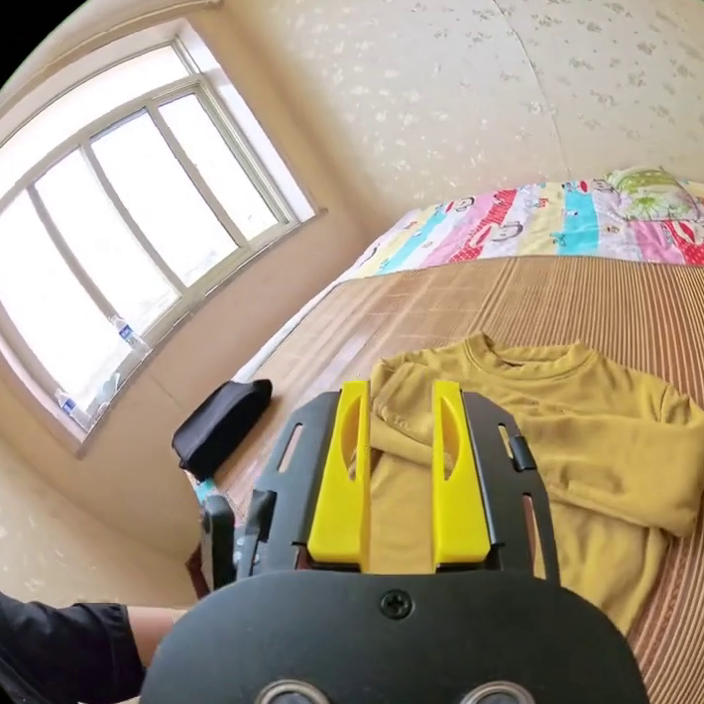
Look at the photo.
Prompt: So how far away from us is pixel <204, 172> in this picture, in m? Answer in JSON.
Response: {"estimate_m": 1.77}

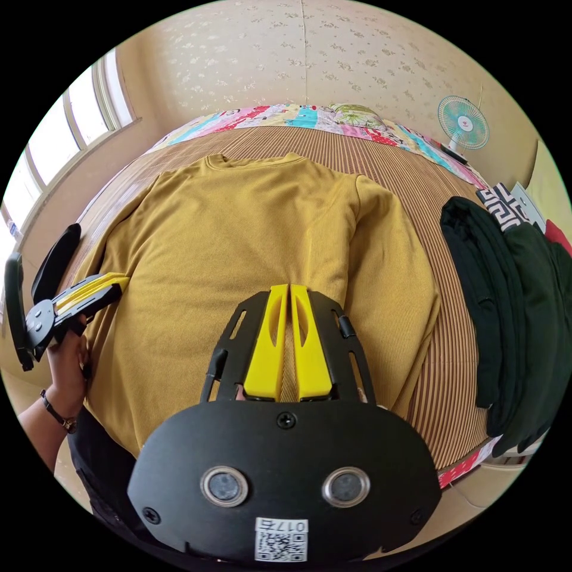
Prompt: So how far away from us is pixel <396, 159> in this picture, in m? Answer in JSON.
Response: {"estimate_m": 0.42}

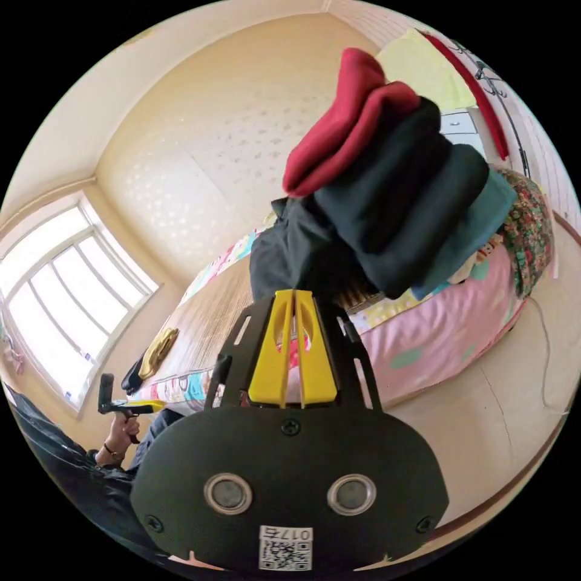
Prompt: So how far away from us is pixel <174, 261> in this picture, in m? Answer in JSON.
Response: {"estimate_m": 2.44}

